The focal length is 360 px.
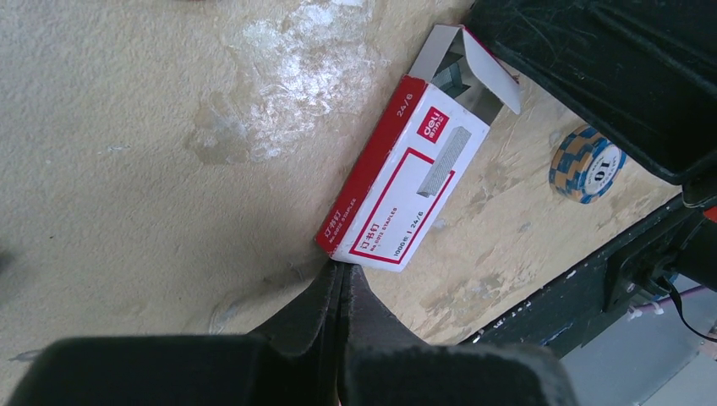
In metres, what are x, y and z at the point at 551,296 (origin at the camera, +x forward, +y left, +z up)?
(0.264, -0.137, -0.066)

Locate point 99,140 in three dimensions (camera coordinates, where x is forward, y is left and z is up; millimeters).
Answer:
(91, 67, 17)

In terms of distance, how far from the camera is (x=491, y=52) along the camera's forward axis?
119 mm

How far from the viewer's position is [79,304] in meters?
0.108

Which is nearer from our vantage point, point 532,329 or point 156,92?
point 156,92

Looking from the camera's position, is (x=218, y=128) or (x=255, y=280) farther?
(x=255, y=280)

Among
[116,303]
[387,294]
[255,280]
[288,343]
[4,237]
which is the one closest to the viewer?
[288,343]

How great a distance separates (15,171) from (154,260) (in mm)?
41

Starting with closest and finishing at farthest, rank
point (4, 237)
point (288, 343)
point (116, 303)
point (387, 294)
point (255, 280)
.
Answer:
point (288, 343) → point (4, 237) → point (116, 303) → point (255, 280) → point (387, 294)

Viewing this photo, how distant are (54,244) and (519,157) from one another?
0.594 ft

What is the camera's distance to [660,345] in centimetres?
50.9

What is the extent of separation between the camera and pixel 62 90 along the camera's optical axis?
8.3 centimetres

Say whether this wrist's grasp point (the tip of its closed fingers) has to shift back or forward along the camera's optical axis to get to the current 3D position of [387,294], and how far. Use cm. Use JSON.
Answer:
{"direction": "forward", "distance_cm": 2.8}

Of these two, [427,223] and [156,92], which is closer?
[156,92]

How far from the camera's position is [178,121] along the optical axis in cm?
9.8

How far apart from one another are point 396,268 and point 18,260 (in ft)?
0.387

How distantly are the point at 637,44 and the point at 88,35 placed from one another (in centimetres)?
13.3

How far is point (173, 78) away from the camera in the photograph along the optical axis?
9.3cm

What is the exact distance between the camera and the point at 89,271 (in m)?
0.105

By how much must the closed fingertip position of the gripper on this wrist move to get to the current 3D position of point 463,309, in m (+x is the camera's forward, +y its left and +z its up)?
(0.070, -0.068, -0.038)

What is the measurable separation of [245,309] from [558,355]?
0.296m

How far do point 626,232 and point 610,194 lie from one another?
64 mm

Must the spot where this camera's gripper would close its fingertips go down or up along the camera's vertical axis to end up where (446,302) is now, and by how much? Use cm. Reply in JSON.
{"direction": "down", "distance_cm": 3.0}

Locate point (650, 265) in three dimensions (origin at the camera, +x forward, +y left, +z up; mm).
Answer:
(290, -232, -48)

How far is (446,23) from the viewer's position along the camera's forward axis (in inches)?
4.83

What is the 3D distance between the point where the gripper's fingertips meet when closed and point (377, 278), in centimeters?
2.5

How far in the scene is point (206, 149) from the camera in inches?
4.12
